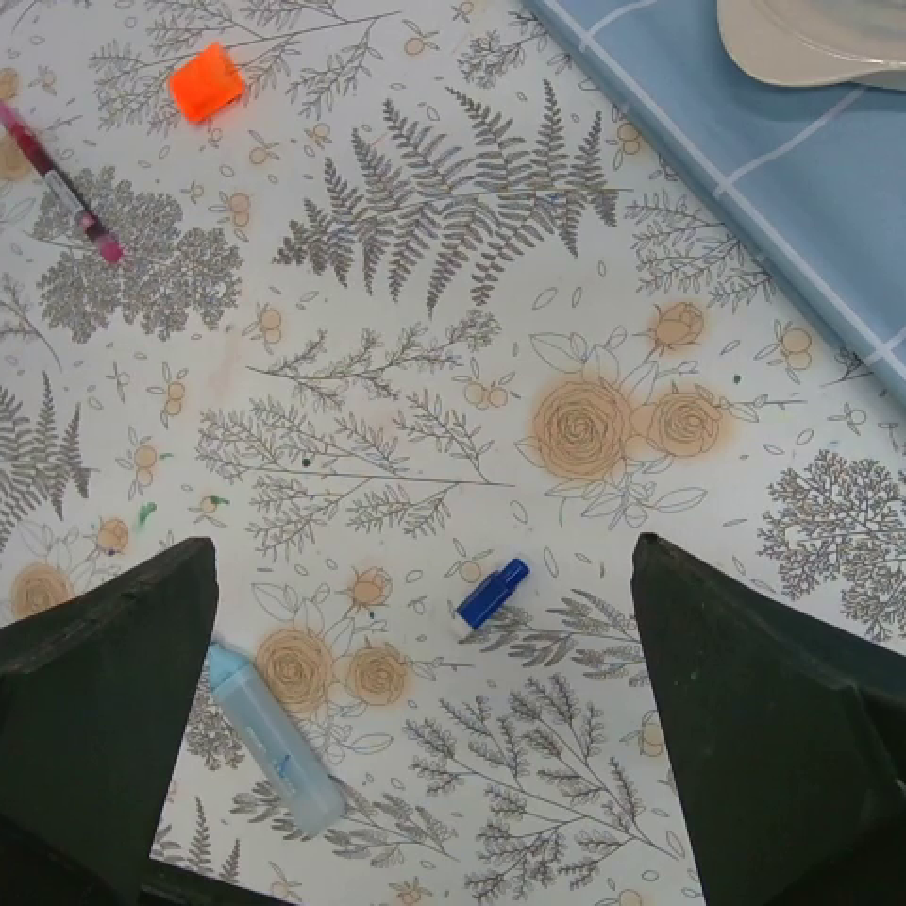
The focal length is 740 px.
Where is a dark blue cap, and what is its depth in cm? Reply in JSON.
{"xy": [491, 591], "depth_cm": 30.6}
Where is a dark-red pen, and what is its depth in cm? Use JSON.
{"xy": [57, 182], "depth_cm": 37.5}
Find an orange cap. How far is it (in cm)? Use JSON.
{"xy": [206, 82], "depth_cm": 34.7}
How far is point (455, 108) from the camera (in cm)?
32.5
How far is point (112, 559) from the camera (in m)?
0.371
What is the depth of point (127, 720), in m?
0.106
